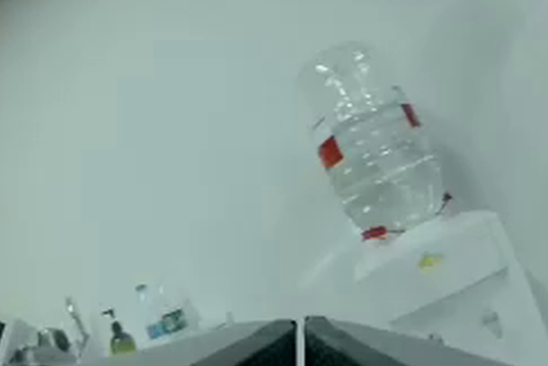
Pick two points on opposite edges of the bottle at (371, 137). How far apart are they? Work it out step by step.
True size ≈ 23.6 cm
Edges: (321, 162), (416, 116)
Size in pixels = sqrt((416 - 321)^2 + (162 - 116)^2) = 106 px
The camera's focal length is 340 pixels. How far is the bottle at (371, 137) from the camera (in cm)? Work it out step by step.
Distance = focal length * true size / size in pixels = 340 * 23.6 / 106 = 75.7 cm
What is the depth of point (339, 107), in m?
0.748
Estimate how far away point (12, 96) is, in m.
1.276
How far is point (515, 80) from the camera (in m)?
0.937
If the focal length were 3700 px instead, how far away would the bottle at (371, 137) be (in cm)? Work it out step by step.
Distance = focal length * true size / size in pixels = 3700 * 23.6 / 106 = 823.8 cm
